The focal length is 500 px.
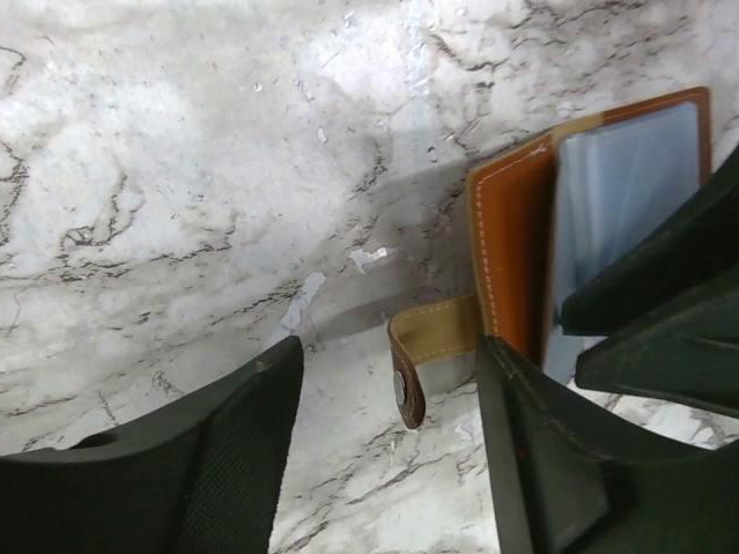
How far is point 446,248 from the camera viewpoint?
0.627 ft

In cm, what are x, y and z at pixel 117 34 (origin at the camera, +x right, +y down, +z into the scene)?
(-6.8, -6.5, 14.2)

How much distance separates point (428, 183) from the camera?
0.18m

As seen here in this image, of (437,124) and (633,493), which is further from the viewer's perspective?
(437,124)

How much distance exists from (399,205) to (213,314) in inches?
2.88

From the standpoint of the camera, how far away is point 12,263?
14.7cm

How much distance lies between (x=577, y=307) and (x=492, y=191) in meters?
0.06

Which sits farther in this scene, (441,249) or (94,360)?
(441,249)

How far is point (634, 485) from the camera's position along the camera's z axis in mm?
45

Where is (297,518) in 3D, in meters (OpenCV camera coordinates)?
(-0.028, 0.095, 0.199)

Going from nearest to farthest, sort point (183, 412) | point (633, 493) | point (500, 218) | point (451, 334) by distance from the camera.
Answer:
point (633, 493)
point (183, 412)
point (500, 218)
point (451, 334)

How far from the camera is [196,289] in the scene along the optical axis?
16.5 centimetres

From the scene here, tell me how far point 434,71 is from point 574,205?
0.228 feet

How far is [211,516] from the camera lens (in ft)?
0.27

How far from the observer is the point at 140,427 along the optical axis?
84 millimetres

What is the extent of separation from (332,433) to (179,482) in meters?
0.13

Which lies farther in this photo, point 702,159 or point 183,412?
point 702,159

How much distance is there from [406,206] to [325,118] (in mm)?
41

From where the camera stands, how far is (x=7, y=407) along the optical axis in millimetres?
155

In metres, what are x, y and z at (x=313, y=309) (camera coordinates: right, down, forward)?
(-0.019, 0.011, 0.179)

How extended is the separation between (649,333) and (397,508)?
0.427 feet

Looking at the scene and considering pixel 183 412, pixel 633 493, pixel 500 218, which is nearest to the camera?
pixel 633 493

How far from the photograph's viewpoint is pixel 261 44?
0.15 m
